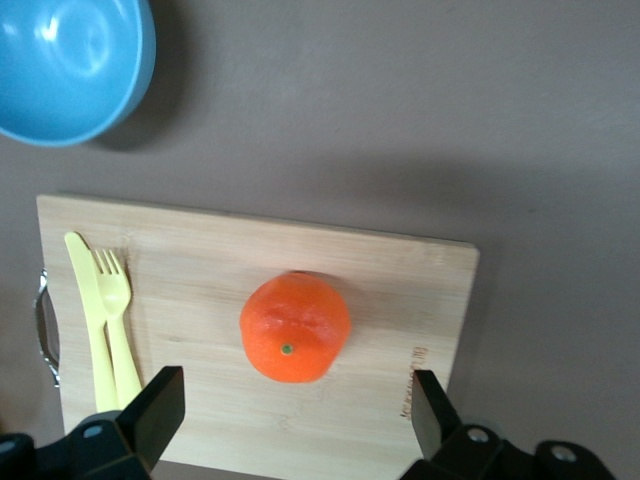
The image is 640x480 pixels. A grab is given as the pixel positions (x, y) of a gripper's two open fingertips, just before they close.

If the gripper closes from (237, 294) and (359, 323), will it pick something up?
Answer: Yes

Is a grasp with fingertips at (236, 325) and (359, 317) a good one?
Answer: Yes

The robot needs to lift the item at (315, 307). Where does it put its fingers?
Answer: [[234, 304], [356, 340]]

